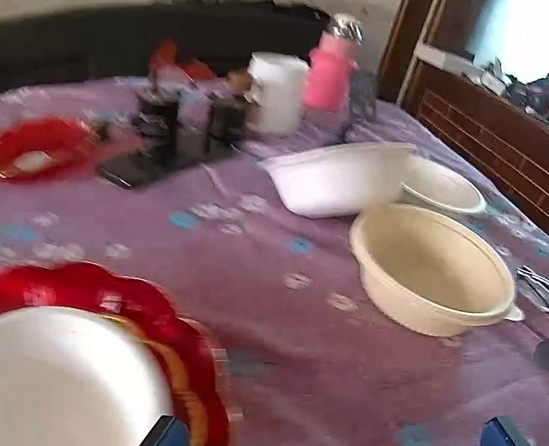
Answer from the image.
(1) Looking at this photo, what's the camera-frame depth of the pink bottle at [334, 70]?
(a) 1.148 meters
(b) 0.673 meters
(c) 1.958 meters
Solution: (b) 0.673 meters
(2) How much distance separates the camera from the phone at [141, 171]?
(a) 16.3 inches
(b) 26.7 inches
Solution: (a) 16.3 inches
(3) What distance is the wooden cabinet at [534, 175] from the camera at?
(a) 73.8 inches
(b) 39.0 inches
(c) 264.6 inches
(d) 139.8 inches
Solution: (b) 39.0 inches
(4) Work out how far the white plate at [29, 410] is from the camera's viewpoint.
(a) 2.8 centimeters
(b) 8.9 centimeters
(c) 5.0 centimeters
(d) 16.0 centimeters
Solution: (d) 16.0 centimeters
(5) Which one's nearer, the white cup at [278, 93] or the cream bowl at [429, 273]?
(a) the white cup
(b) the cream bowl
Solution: (b) the cream bowl
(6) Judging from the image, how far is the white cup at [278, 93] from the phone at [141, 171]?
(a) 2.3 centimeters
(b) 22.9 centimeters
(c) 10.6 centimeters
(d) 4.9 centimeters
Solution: (b) 22.9 centimeters
